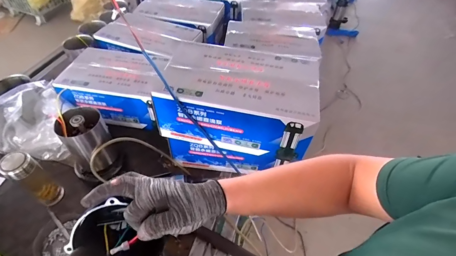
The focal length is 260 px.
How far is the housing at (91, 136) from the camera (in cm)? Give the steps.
Opposite edges: (71, 108), (107, 179)
Actual span ≈ 24.1 cm
Apparent span = sqrt((107 - 71)^2 + (179 - 108)^2) = 80 px
Distance = focal length * actual span / apparent span = 260 * 24.1 / 80 = 78.3 cm
